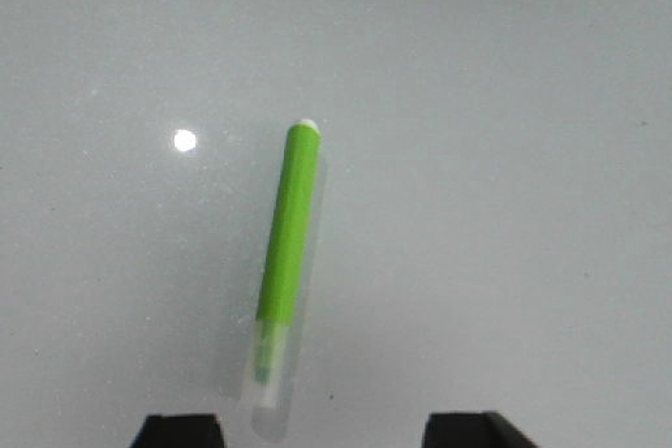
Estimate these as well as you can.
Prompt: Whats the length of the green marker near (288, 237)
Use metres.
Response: approx. 0.133 metres

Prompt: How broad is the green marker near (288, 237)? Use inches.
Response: approx. 0.6 inches

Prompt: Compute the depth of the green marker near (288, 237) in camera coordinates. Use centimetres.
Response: approx. 28.3 centimetres

